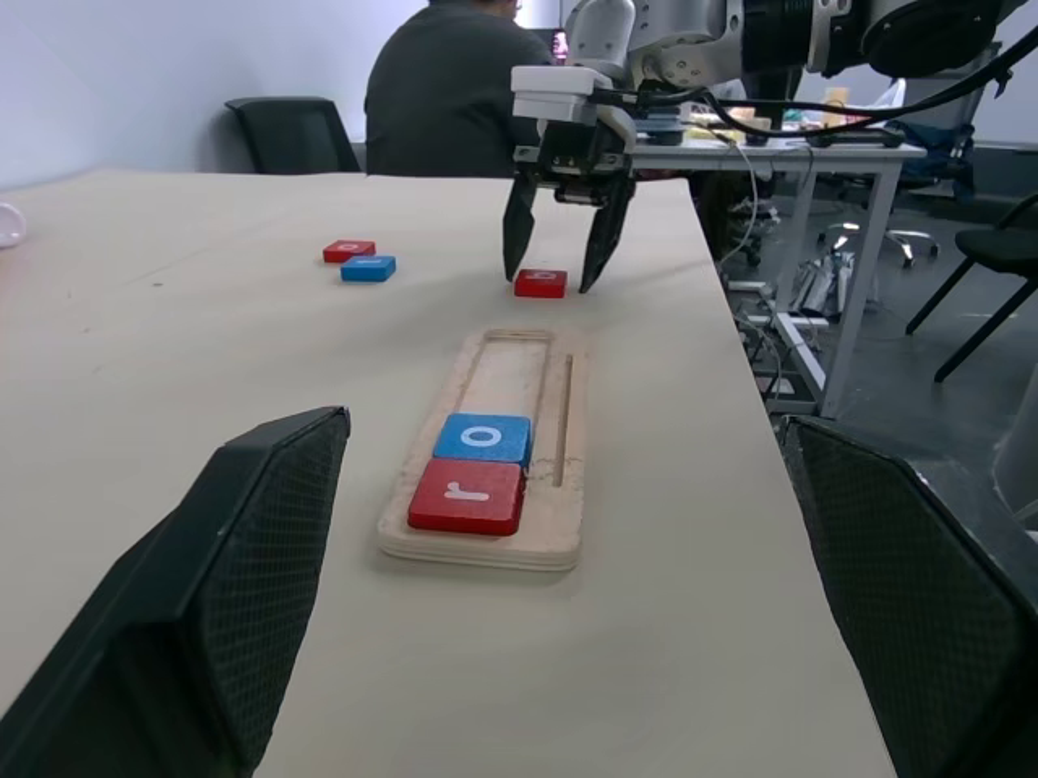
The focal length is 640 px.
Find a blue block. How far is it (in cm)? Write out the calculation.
Location: (477, 438)
Edge pixels: (442, 433), (531, 443)
Size in pixels = √((531 - 442)² + (443 - 433)²) = 90 px
Physical size ≈ 3.2 cm
Distance = focal length · physical size / size in pixels = 640 · 3.2 / 90 = 22.8 cm
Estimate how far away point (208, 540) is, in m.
0.062
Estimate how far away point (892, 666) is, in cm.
7.1
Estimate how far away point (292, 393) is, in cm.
28.6
